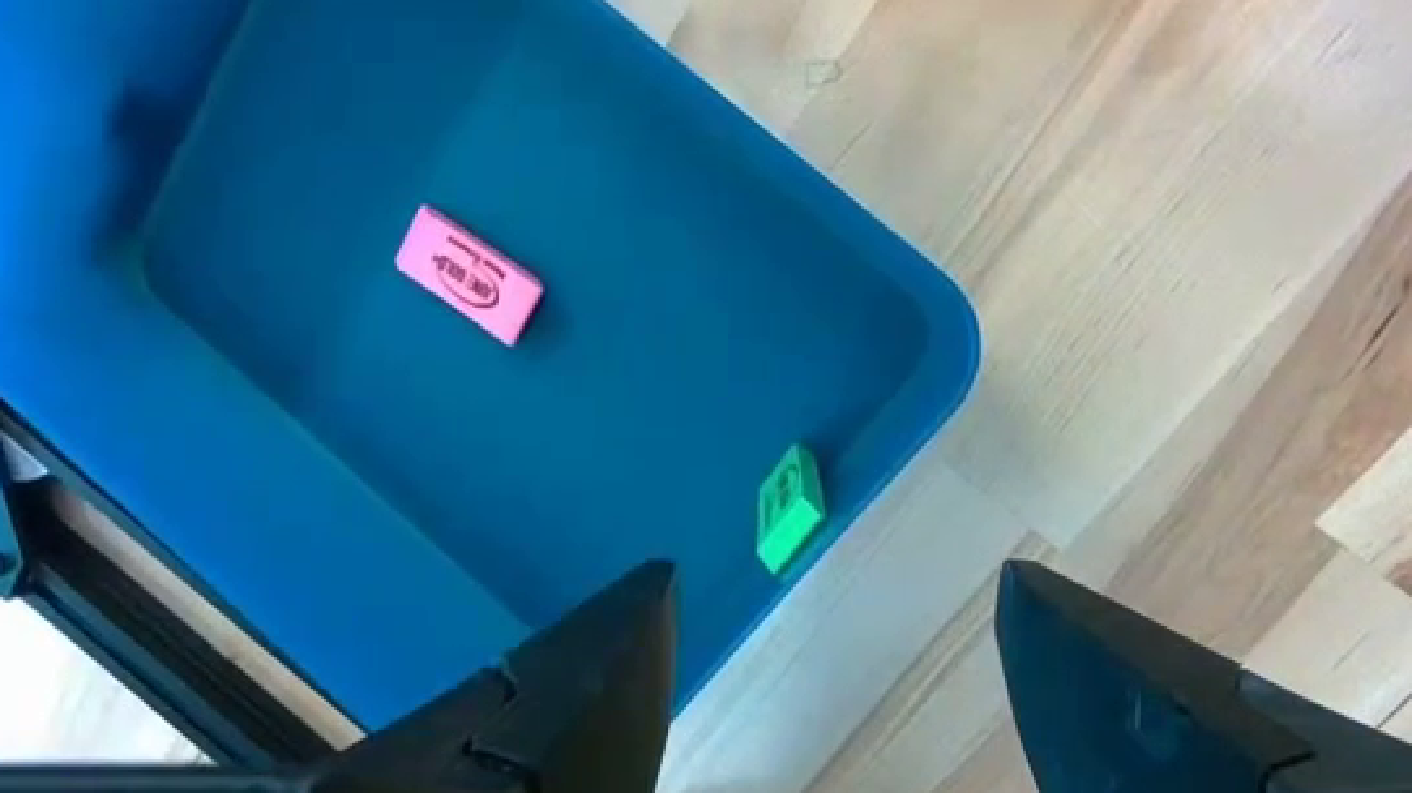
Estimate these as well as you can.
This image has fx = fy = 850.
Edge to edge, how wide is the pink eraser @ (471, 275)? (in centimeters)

2.1 centimetres

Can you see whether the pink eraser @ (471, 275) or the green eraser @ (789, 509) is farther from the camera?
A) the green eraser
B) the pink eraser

B) the pink eraser

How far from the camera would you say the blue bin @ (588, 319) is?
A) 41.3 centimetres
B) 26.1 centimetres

B) 26.1 centimetres

